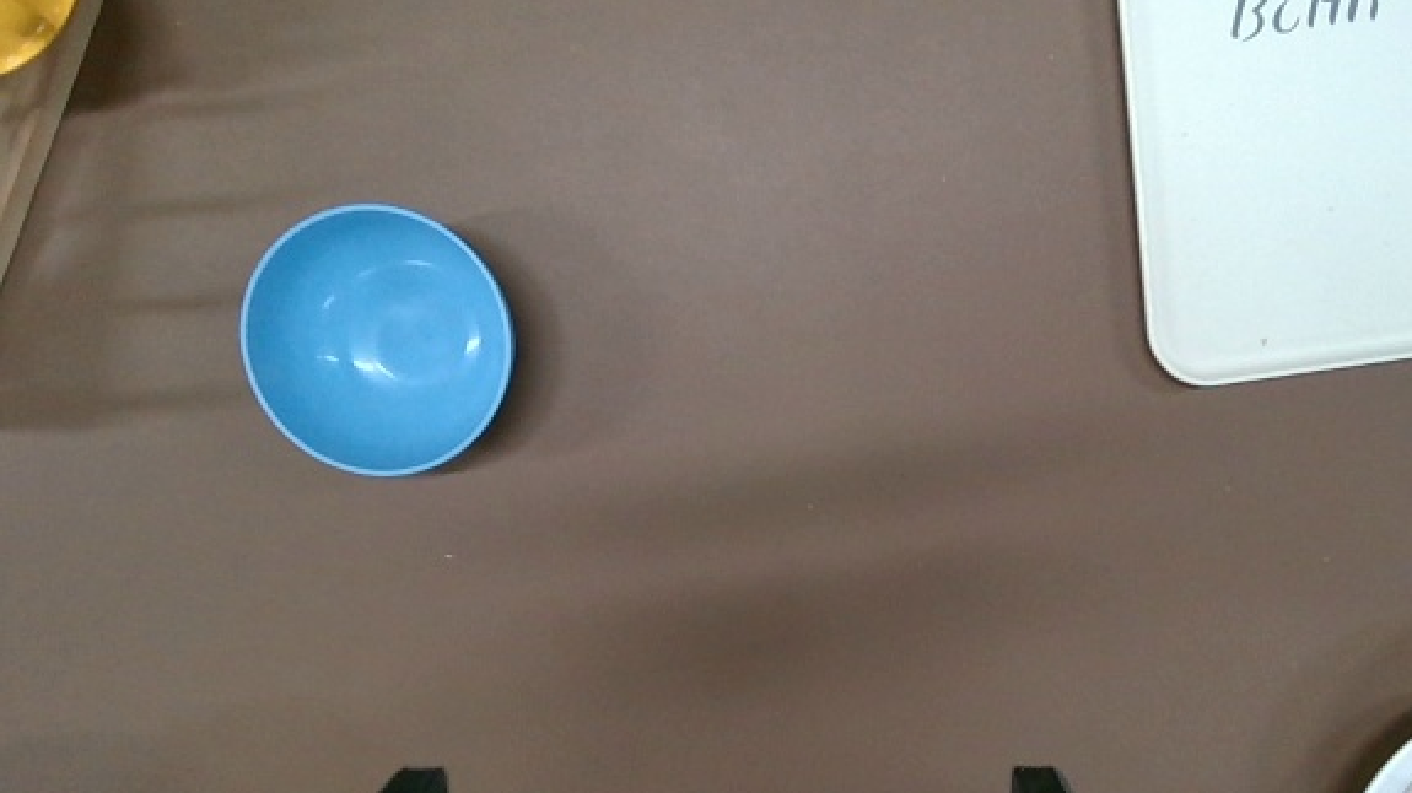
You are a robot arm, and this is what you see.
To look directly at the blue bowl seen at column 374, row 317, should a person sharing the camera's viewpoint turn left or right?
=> Left.
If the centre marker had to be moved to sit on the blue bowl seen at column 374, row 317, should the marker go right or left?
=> Left.
